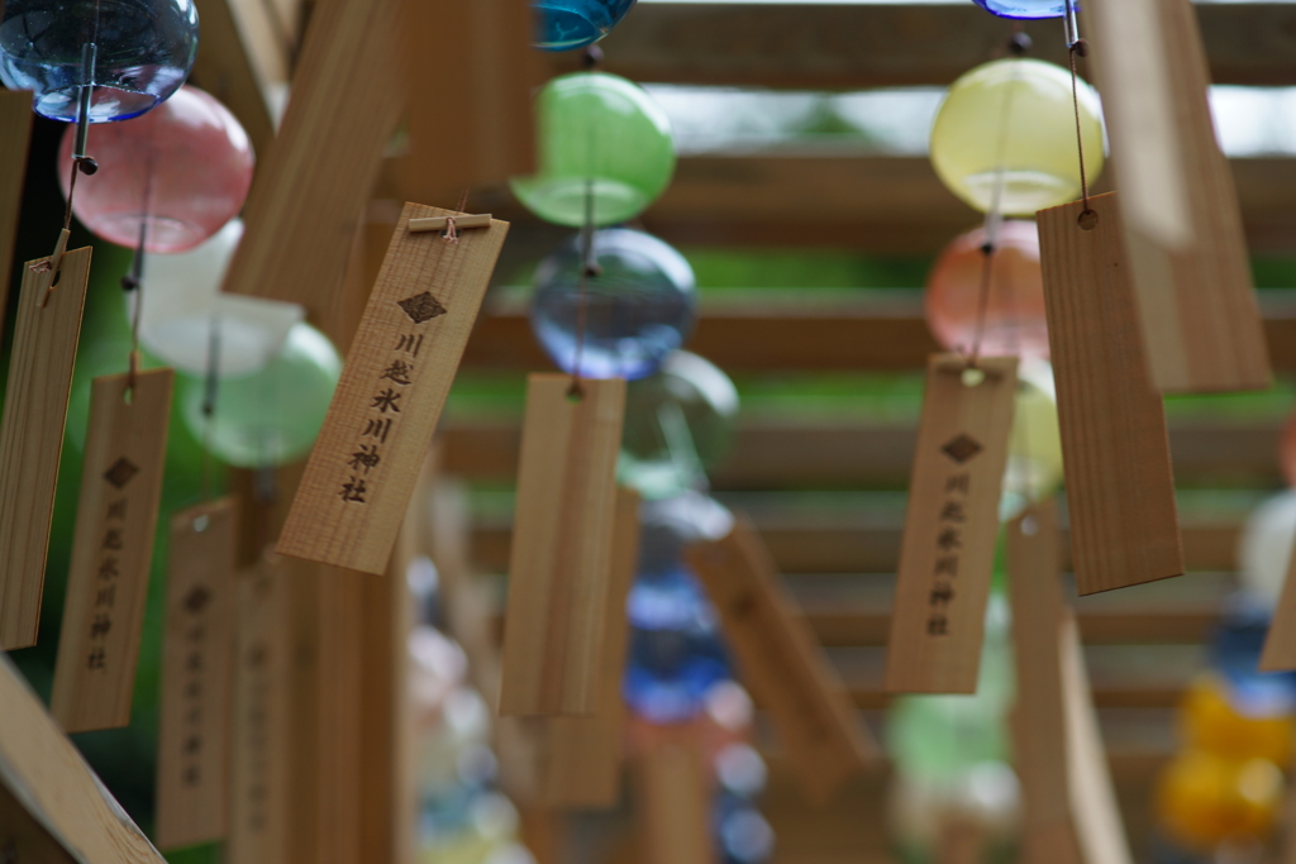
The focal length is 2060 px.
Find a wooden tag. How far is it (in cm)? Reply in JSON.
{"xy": [1109, 407], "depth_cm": 78.4}
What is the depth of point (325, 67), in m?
0.781
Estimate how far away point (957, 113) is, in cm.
93.0
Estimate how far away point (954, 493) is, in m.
0.890
